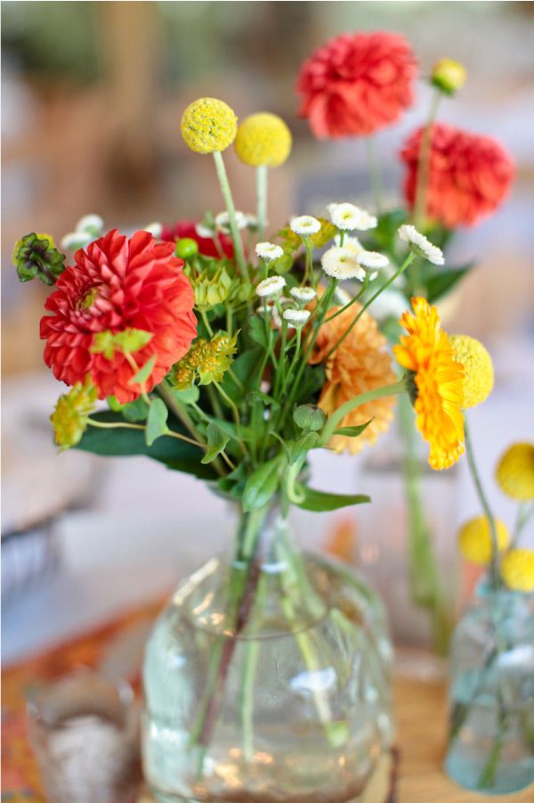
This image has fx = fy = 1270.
How much farther the green flower stem located at (483, 503) is than the red dahlia flower located at (117, 307) from the camera: 13.1 cm.
The clear glass vase located at (268, 677) has a depth from the camera of 66.6 cm.
From the look of it, the yellow marigold flower located at (434, 383) is 53.3 cm from the camera.
The clear glass vase located at (268, 677) and the yellow craspedia ball located at (473, 368) are 20.7 cm apart.
The distance between the lens and the yellow craspedia ball located at (473, 368) is 57.2 cm.
The real-world distance between the yellow marigold flower located at (434, 383) and the green flower stem located at (483, 503) is approximately 14.8 cm.
Relative to the camera, pixel (189, 645) sits at a depth of 68.5 cm.
Taking depth into account, the red dahlia flower located at (117, 307) and pixel (103, 310) are 0.6 cm apart.
